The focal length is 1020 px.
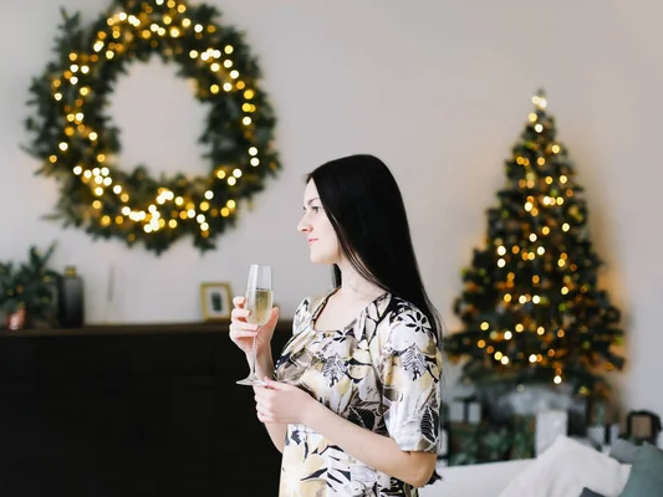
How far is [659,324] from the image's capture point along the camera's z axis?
565cm

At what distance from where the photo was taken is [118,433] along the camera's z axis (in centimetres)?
485

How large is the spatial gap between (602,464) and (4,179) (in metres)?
3.14

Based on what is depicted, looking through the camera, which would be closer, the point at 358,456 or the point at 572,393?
the point at 358,456

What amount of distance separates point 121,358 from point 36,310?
0.46 m

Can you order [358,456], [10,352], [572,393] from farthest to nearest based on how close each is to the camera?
1. [572,393]
2. [10,352]
3. [358,456]

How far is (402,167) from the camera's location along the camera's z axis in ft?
19.4

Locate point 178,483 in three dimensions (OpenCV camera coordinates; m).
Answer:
(-0.75, 1.15, 4.96)

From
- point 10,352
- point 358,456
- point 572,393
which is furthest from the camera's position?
point 572,393

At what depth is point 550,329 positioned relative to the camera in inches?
223

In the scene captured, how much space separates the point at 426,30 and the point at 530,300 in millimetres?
1680

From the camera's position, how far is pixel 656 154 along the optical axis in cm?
561

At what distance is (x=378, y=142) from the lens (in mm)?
5844

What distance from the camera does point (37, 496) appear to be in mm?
4663

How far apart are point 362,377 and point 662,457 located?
1.46m

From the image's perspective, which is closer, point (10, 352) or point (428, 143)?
point (10, 352)

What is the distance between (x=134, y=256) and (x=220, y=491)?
1.27 metres

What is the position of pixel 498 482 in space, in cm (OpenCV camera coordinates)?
(61, 85, 372)

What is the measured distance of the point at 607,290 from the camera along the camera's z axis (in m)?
5.99

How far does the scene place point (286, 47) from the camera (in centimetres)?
561

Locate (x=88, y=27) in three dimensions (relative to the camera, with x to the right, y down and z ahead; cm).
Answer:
(-122, -111, 513)

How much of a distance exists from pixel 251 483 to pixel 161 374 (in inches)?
29.2
